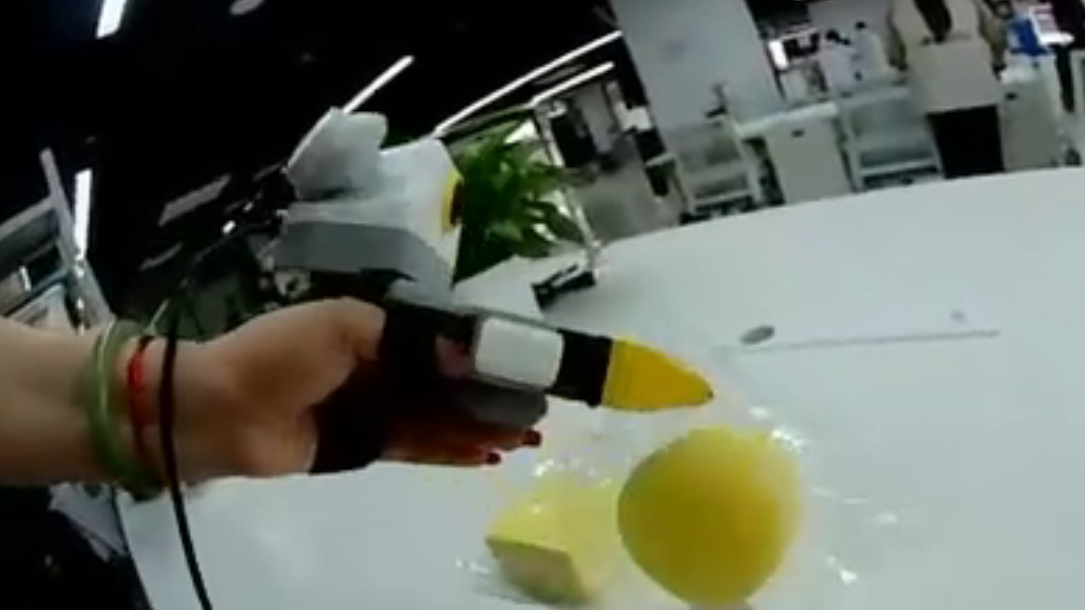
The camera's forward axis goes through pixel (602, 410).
Question: Hey, could you tell me where the potted plant sits relative to the gripper camera? Give me x, y, z in m, with the axes defined as x right, y up, z forward.
Answer: (-0.124, 0.249, 0.818)

